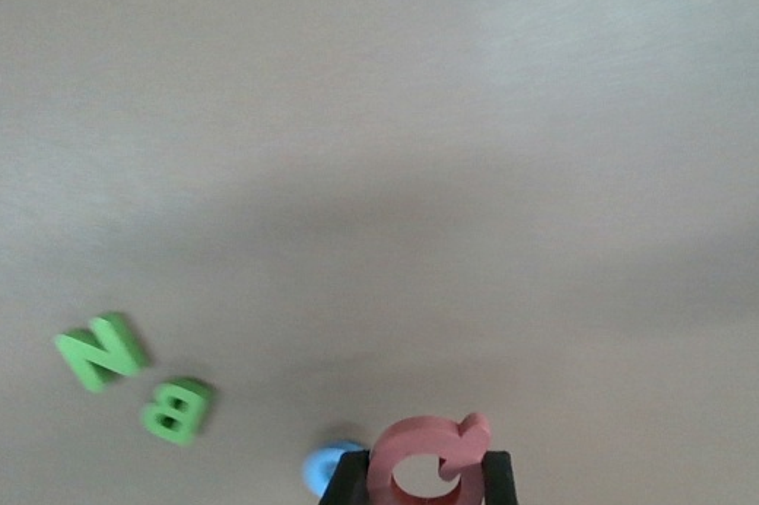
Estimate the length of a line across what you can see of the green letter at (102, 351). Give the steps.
Real size: about 3.3 cm
Opposite edges: (70, 368), (133, 336)
Size in the image = sqrt((133 - 70)^2 + (368 - 336)^2) = 71 px
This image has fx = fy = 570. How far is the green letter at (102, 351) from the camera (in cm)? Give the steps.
Depth = focal length * real size / size in the image = 570 * 3.3 / 71 = 26.5 cm
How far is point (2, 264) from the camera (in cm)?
26.2
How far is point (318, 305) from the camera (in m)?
0.268
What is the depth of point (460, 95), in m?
0.243
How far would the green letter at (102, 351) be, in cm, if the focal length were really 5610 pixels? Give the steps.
Depth = focal length * real size / size in the image = 5610 * 3.3 / 71 = 260.7 cm
